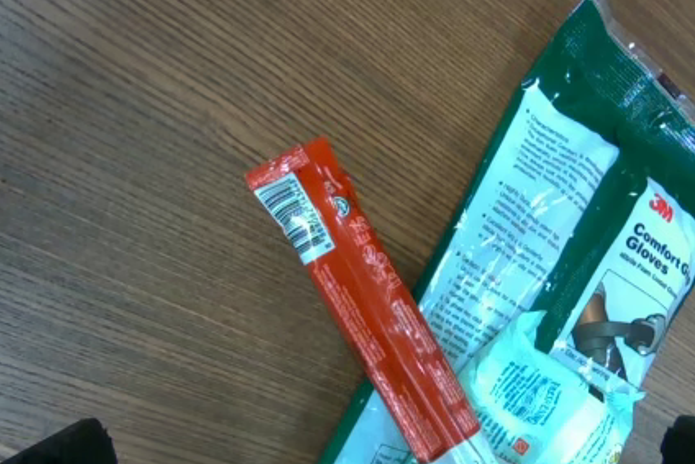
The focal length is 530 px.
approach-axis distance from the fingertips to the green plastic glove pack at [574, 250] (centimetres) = 14
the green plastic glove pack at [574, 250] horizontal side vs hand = right
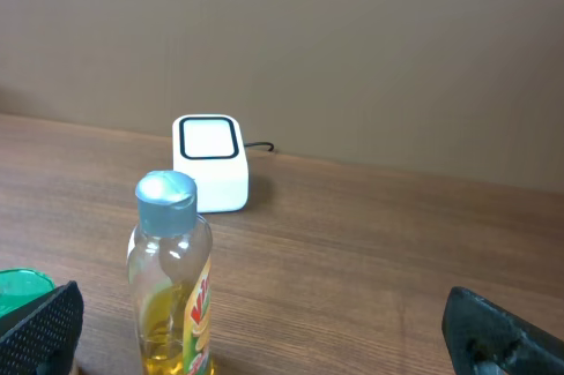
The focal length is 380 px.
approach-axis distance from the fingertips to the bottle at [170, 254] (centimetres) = 9
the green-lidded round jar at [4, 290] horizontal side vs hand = left
